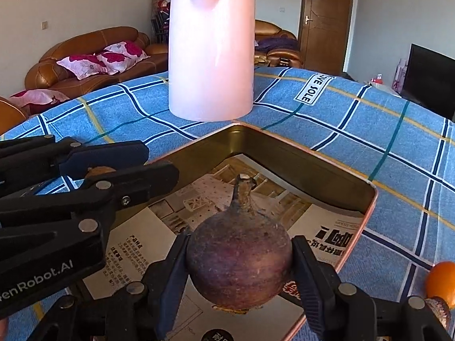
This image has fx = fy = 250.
The width across the small brownish fruit at pixel (239, 252) works out to 4.3 centimeters.
Measured from the camera, the small brownish fruit at pixel (239, 252) is 8.9 centimeters away.
